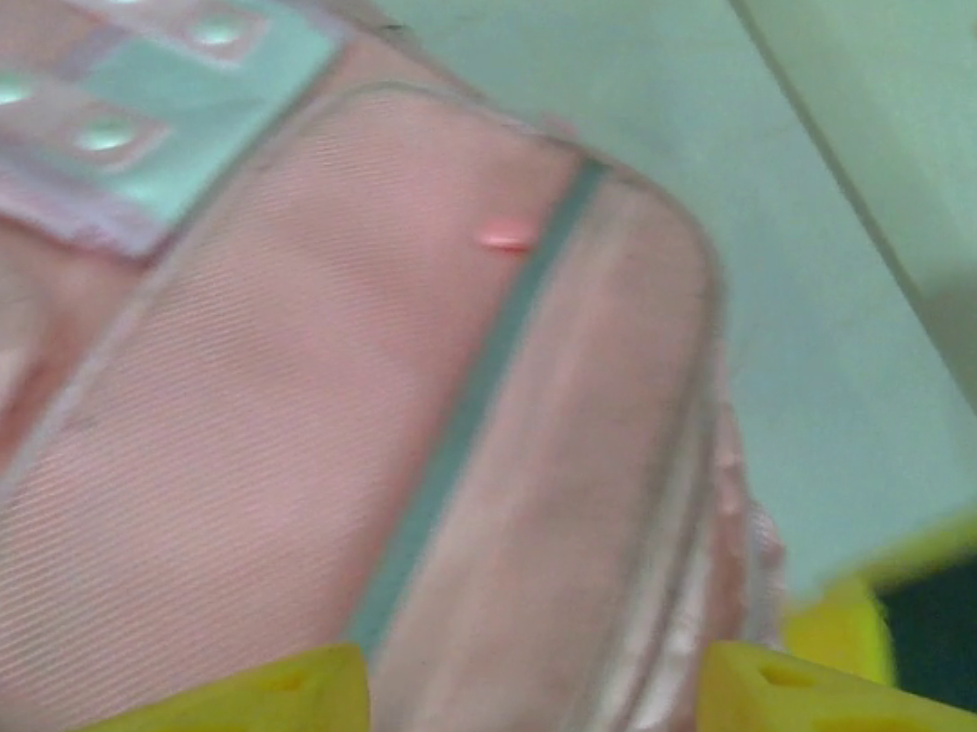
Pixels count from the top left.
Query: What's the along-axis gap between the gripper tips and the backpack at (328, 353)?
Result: 11.7 centimeters
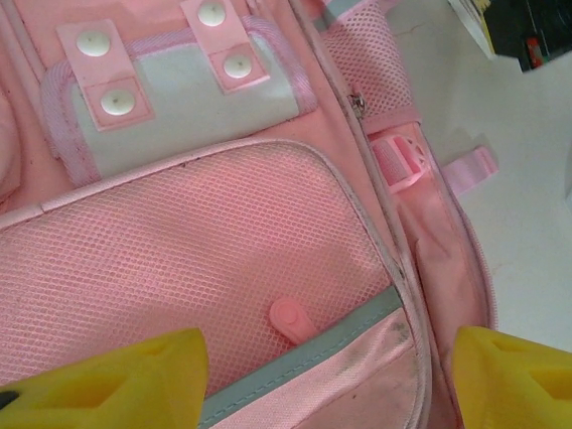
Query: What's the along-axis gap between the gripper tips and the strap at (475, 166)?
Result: 23.4 centimeters
